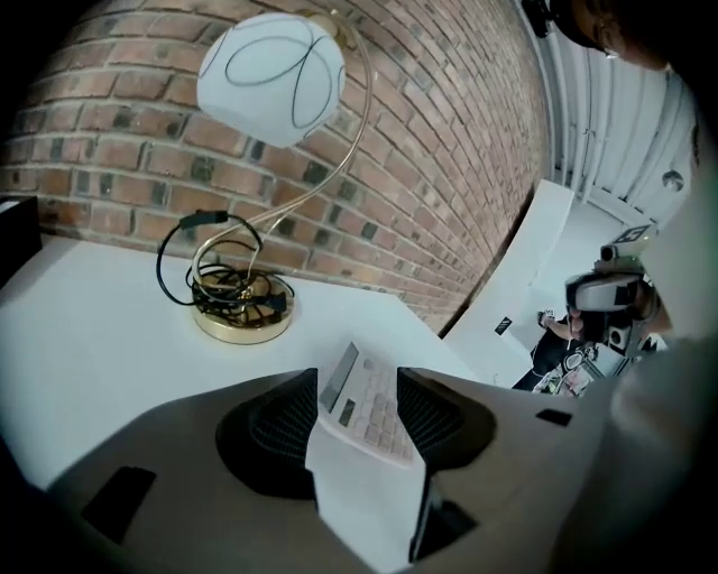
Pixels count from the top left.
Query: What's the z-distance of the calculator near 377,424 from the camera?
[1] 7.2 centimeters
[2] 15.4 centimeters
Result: 2
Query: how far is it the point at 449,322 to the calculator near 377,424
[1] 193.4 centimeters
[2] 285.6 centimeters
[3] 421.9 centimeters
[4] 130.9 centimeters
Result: 4
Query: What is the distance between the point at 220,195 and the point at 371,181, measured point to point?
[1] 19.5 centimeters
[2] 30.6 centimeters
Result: 2
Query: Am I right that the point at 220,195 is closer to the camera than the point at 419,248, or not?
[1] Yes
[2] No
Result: 1
